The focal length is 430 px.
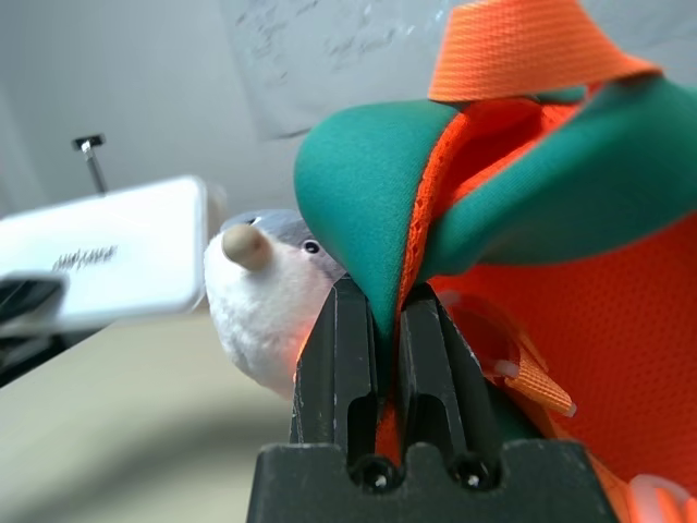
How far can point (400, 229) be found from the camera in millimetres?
103

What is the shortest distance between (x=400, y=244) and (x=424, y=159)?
0.073 feet

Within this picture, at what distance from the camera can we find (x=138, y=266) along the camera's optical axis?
27.0 cm

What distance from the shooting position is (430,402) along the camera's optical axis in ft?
0.27

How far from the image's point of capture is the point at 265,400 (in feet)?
1.52

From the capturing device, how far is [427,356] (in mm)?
89

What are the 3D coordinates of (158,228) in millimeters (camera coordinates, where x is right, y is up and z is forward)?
(-116, 20, 275)

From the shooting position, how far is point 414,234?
10.3 centimetres

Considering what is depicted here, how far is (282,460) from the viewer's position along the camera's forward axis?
0.198 feet

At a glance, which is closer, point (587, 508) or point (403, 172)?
point (587, 508)

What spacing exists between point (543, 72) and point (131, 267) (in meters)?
0.25

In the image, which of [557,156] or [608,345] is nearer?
[557,156]

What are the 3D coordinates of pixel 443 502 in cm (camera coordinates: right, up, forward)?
(1.4, -3.2, 5.6)

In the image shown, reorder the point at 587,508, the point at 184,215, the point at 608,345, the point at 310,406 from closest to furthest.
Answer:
the point at 587,508
the point at 310,406
the point at 608,345
the point at 184,215

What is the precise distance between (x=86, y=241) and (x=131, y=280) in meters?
0.05

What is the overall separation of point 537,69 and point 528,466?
0.09m

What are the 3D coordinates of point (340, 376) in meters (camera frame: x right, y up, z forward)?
(0.000, -0.023, 0.084)

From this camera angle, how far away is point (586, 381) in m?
0.16

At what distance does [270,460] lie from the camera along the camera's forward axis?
0.198 ft

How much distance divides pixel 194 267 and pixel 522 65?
0.21 m

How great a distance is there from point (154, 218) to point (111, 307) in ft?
0.20

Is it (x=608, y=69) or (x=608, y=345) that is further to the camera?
(x=608, y=345)

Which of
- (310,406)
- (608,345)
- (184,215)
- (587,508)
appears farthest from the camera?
(184,215)
